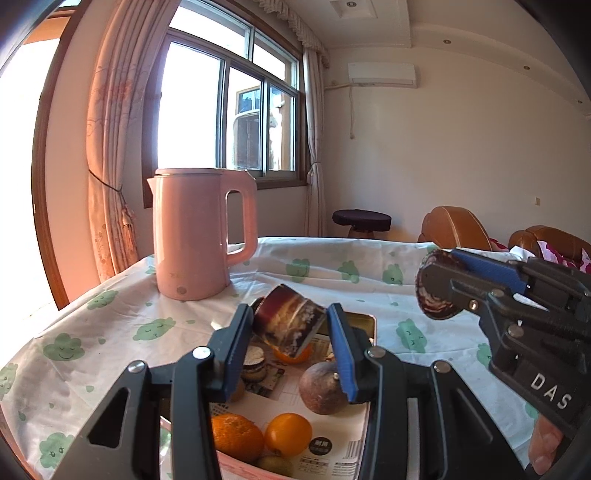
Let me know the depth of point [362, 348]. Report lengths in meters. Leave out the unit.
0.082
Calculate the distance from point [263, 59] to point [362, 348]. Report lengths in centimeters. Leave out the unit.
243.9
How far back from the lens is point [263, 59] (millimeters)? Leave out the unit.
1575
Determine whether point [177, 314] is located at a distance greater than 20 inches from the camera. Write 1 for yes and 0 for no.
0
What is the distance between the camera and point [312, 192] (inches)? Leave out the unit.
93.2
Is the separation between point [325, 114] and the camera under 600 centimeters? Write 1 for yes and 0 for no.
1
